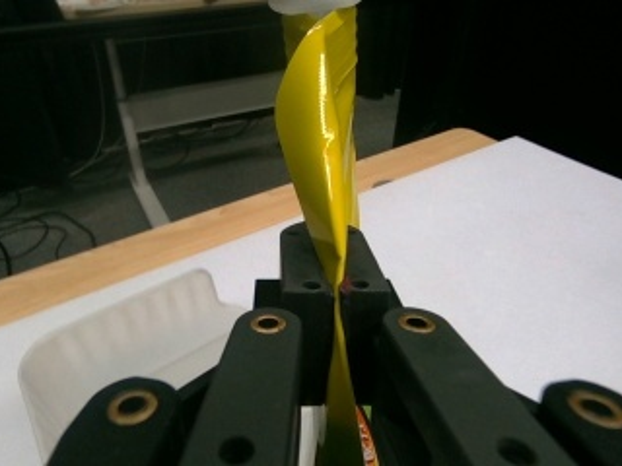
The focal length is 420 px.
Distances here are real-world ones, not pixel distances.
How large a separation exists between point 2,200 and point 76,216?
1.139ft

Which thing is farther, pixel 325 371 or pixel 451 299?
pixel 451 299

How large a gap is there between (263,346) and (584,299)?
0.424m

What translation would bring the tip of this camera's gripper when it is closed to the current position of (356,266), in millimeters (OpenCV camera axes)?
(9, 0, -23)

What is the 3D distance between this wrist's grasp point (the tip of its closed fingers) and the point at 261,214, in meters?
0.402

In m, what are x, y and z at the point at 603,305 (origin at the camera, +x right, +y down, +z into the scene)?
(0.261, 0.065, 0.398)

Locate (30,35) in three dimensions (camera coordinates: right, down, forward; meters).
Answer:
(-0.719, -0.507, 1.018)

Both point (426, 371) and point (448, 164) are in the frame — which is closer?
point (426, 371)

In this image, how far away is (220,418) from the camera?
5.2 centimetres

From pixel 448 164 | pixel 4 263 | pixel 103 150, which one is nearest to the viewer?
pixel 448 164

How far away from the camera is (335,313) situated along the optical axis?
0.270 feet

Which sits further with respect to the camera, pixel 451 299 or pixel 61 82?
pixel 61 82

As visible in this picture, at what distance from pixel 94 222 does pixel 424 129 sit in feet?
3.995

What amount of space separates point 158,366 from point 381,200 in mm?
321

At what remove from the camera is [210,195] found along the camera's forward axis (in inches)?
62.60

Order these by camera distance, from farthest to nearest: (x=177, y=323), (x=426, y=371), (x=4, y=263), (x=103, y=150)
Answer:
(x=103, y=150) → (x=4, y=263) → (x=177, y=323) → (x=426, y=371)

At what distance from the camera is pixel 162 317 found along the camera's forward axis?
0.286m

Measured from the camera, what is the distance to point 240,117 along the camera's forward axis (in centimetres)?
208.8

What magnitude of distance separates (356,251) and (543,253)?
1.381 ft

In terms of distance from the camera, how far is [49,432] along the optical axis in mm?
220

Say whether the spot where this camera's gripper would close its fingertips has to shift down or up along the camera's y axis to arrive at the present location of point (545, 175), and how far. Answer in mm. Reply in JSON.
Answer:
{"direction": "up", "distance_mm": 82}

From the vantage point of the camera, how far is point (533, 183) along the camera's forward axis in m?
0.559

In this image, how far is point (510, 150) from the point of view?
2.058 feet

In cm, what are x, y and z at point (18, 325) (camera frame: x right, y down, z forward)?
(-25.6, 8.1, 34.8)

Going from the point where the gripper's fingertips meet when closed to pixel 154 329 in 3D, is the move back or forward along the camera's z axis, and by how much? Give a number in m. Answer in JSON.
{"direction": "forward", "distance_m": 0.171}

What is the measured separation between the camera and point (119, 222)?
58.21 inches

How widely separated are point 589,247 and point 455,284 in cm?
16.5
